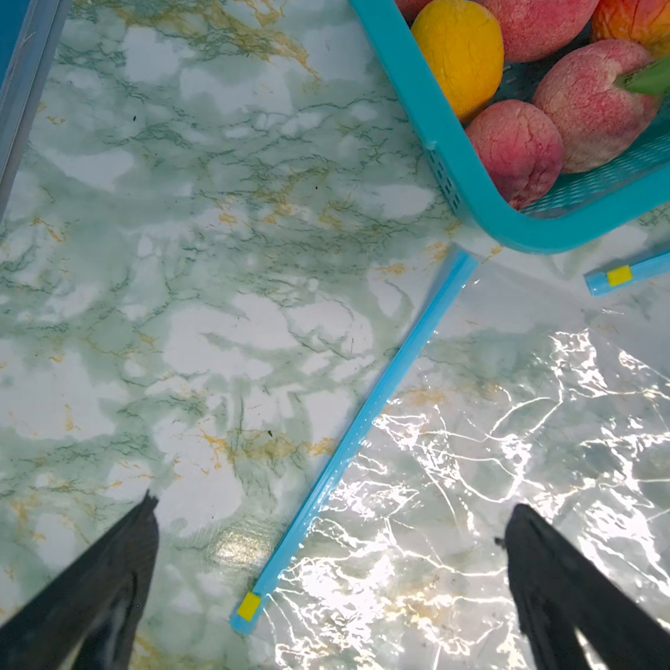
side shift to align with the peaches located at (514,148): right: 10.3 cm
Wrist-cam up/down from the tool axis toward the peaches located at (514,148): up
gripper advance to level with the peaches located at (514,148): 16.0 cm
